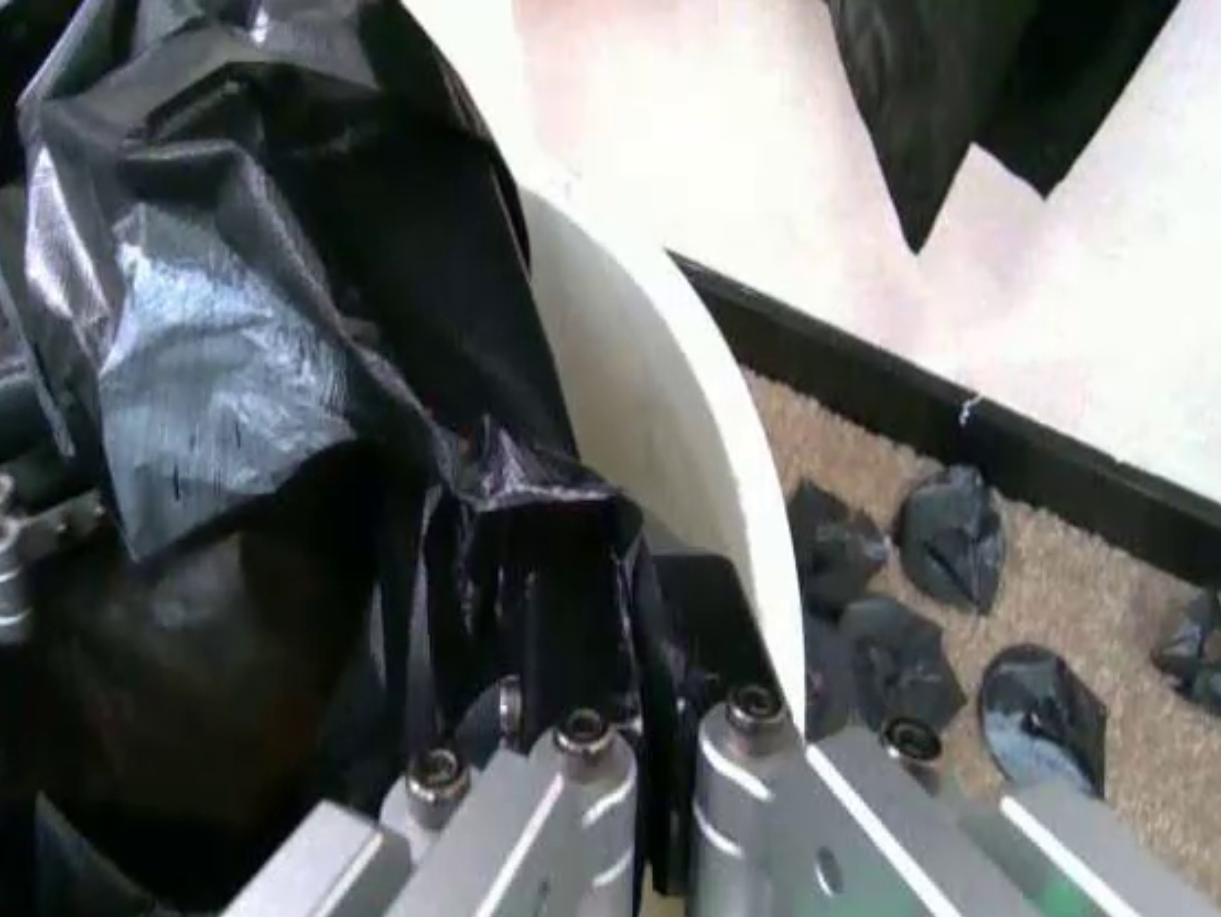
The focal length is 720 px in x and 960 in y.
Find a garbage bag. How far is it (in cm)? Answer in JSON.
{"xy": [1043, 721], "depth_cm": 40.5}
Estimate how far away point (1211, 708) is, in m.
0.408
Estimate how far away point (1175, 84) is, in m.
0.269
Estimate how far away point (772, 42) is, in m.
0.349
